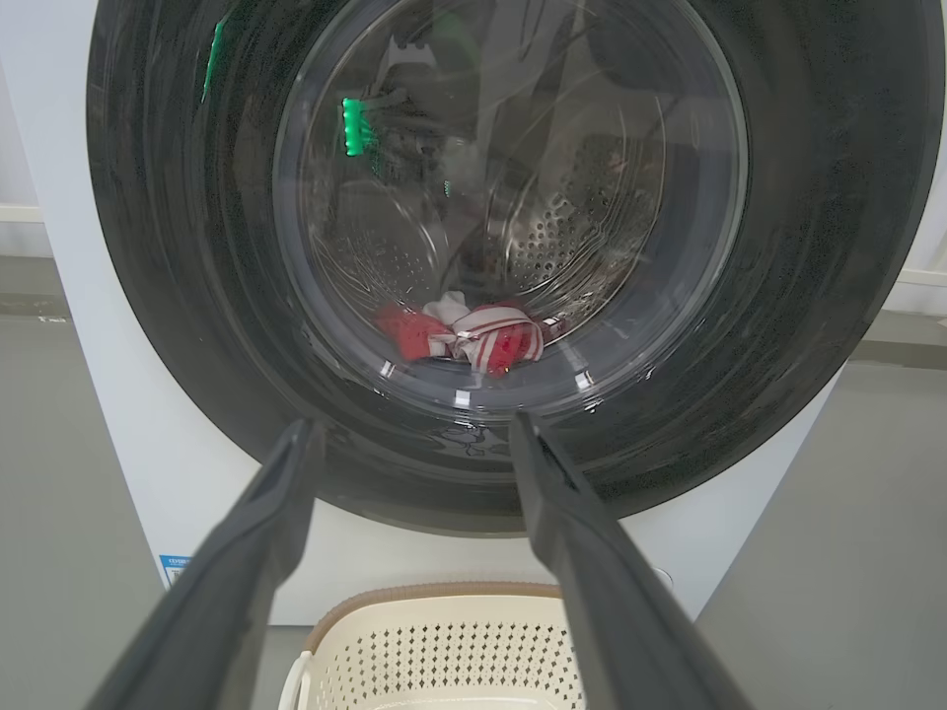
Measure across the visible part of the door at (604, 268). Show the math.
True span ~ 44.2 cm
Edge pixels: (115, 268), (901, 268)
Span in the image = 901 - 115 = 786 px
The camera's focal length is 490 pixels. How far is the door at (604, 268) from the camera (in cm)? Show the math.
Depth = focal length * true span / span in the image = 490 * 44.2 / 786 = 27.6 cm
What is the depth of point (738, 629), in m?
0.531
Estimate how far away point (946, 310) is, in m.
1.120
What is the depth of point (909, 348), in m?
1.081
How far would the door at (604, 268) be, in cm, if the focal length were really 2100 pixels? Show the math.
Depth = focal length * true span / span in the image = 2100 * 44.2 / 786 = 118.1 cm
